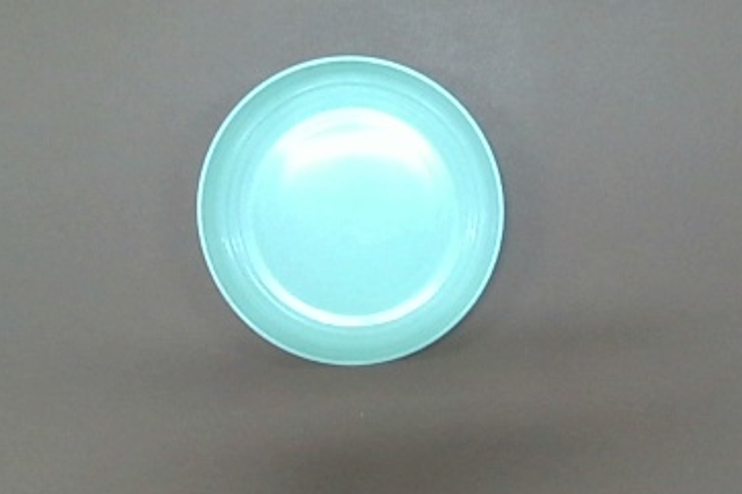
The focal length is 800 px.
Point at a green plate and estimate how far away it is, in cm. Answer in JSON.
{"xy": [351, 195], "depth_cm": 52.7}
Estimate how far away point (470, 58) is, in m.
0.52
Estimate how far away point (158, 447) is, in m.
0.57
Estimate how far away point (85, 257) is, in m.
0.54
